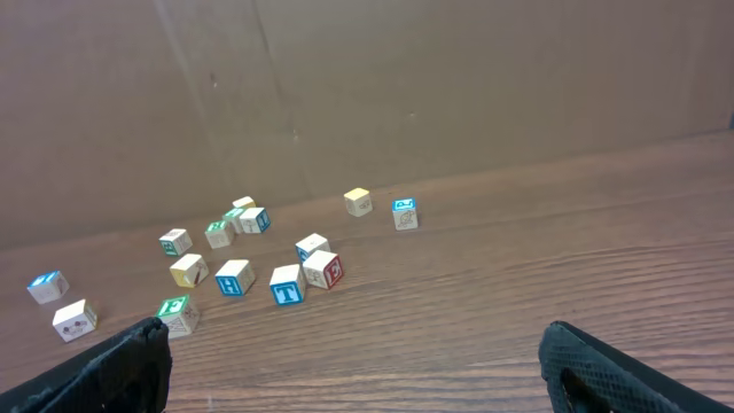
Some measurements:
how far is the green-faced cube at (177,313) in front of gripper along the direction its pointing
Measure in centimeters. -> 22.9 cm
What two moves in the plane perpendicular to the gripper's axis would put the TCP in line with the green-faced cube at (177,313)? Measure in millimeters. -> 195 mm left / 191 mm down
